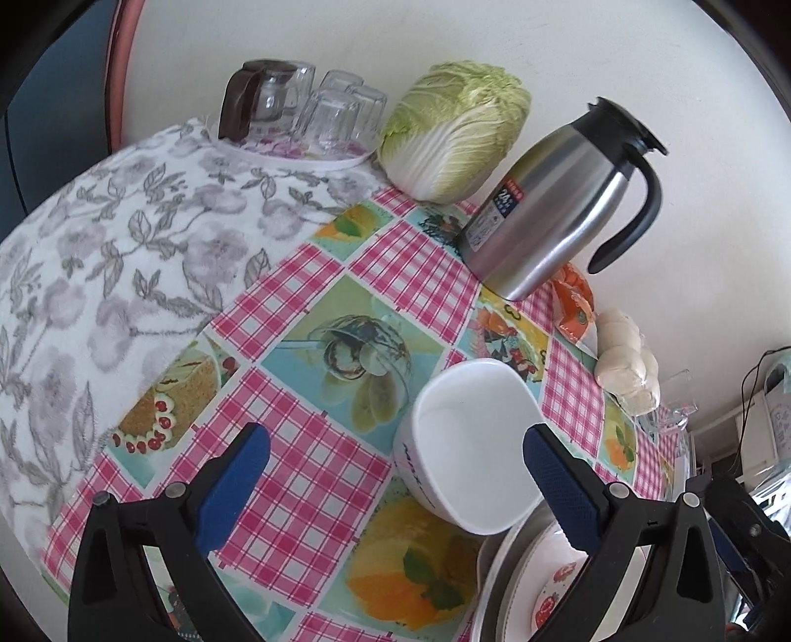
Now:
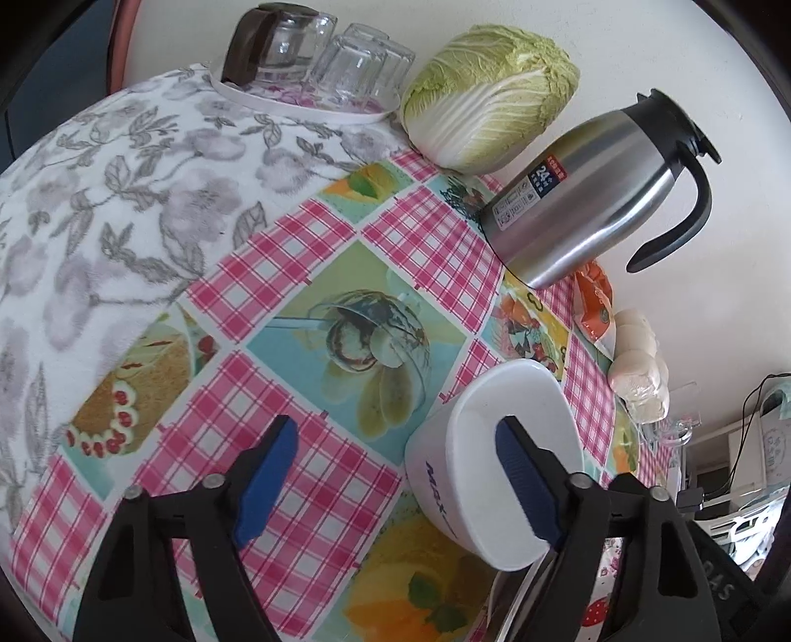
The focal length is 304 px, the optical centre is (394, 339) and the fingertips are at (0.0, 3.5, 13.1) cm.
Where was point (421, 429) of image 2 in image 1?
[402, 422]
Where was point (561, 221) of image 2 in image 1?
[526, 237]
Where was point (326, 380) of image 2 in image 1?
[325, 387]
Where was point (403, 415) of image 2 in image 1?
[390, 413]
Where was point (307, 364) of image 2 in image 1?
[309, 375]
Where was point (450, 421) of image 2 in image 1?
[413, 416]
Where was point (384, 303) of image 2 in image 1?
[370, 325]
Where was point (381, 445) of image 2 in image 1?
[372, 438]
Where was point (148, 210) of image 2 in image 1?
[171, 258]
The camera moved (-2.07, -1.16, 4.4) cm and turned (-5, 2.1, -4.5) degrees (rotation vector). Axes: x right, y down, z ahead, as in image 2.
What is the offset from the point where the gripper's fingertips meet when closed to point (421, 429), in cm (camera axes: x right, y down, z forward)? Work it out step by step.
In image 1: (402, 422)
Lens distortion: small
With the camera's turn undone = (402, 422) rotated by (5, -2.1, 4.5) degrees = (385, 394)
Shift in x = 385 - 421 = -36 px
Pixels from centre = 385 - 394 = -9 px
Depth = (focal length * move right - pixels from centre * move ahead) / shift = (304 * (-2.07) - (-9) * 4.4) / (-36) = (-629.28 - (-39.6)) / (-36) = -589.68 / (-36) = 16.4 cm
Right of the camera: about 1.5 cm
Down from the camera: about 5.1 cm
Offset = (right, down, depth) - fingertips = (1.5, 5.1, 16.4) - (0.0, 3.5, 13.1) = (1.5, 1.6, 3.3) cm
Would the fingertips close on that exact spot? no
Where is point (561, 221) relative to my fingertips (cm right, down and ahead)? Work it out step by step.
In image 1: (526, 237)
Lens distortion: too large to triangulate
Depth by eye: about 24.7 cm
Right of the camera: about 16.2 cm
Down from the camera: about -11.5 cm
Offset = (right, down, depth) - fingertips = (16.2, -11.5, 24.7) - (0.0, 3.5, 13.1) = (16.2, -15.0, 11.6) cm
Would the fingertips close on that exact spot? no
